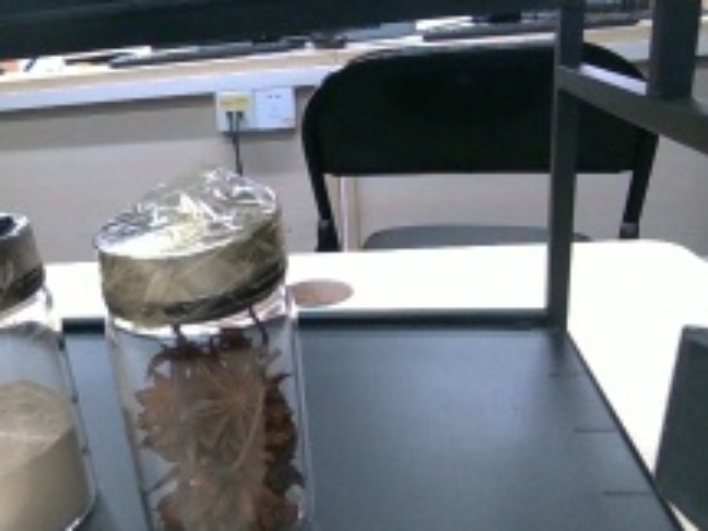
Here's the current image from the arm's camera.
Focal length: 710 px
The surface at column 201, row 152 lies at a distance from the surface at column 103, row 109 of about 0.255 m.
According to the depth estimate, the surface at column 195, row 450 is 0.208 m from the camera.
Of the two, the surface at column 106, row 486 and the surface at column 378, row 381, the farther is the surface at column 378, row 381.
